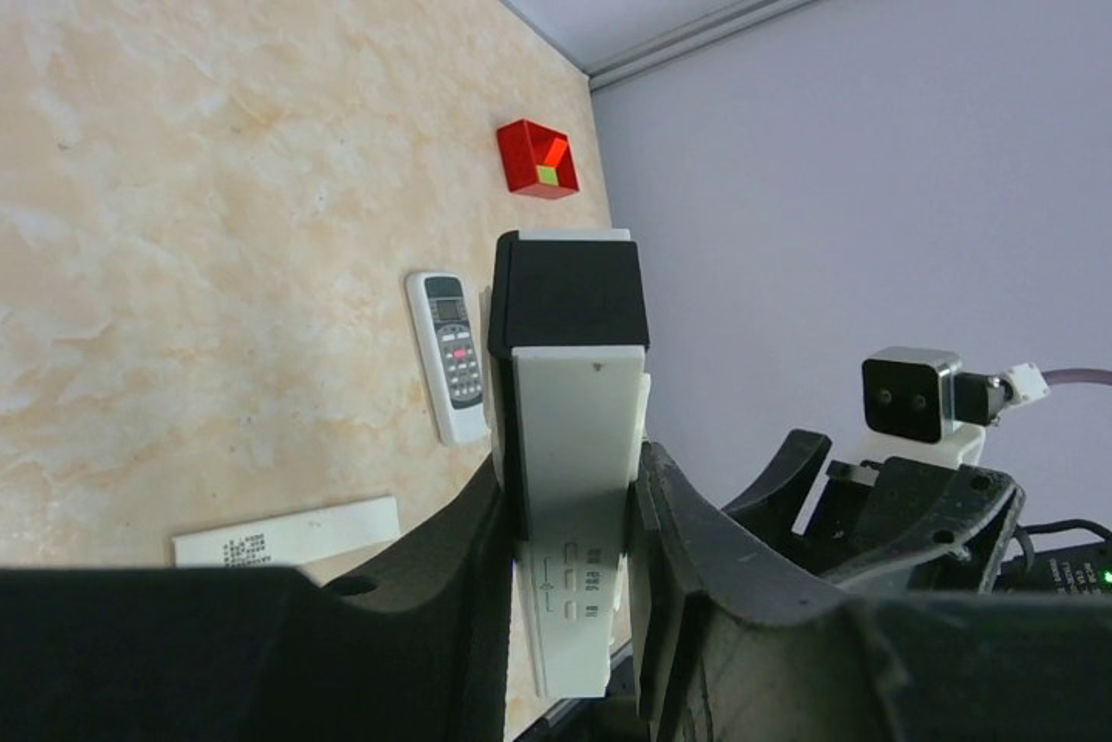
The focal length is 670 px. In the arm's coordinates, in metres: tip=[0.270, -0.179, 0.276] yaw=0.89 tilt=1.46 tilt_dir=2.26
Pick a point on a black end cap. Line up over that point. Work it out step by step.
Black end cap: pixel (569, 294)
Where the gripper would land: (20, 566)
Gap right in the picture ~ -0.053 m (measured in the arm's xy plane; from this camera angle, the point appears right of the landing spot)
Gap up in the picture ~ 0.005 m
Picture right, in the arm's axes = (cos(yaw), sin(yaw)) = (cos(0.89), sin(0.89)) = (0.629, 0.777)
Picture up, in the arm's axes = (-sin(yaw), cos(yaw)) = (-0.777, 0.629)
Move = gap right * picture right + gap up * picture up = -0.053 * (0.629, 0.777) + 0.005 * (-0.777, 0.629) = (-0.037, -0.038) m
Target = tip + move = (0.270, -0.179) + (-0.037, -0.038) = (0.233, -0.217) m
Length of the move = sqrt((-0.037)**2 + (-0.038)**2) = 0.053 m
Lined up before the move (within 0.02 m)? 0.053 >= 0.02, so no
